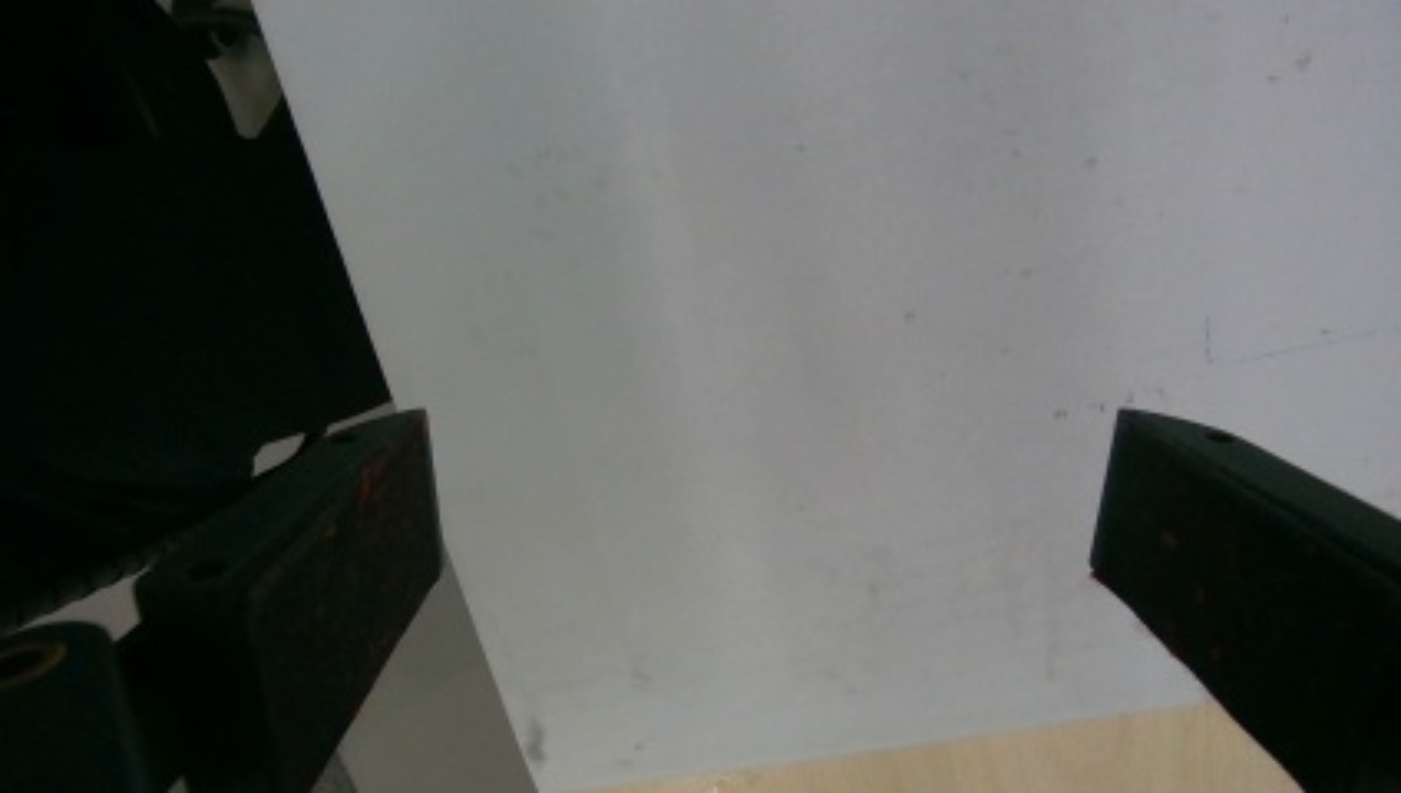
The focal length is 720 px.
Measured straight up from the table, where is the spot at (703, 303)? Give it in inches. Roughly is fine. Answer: Approximately 0 inches
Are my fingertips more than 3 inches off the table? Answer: Yes
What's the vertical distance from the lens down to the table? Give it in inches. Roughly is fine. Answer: Approximately 10 inches
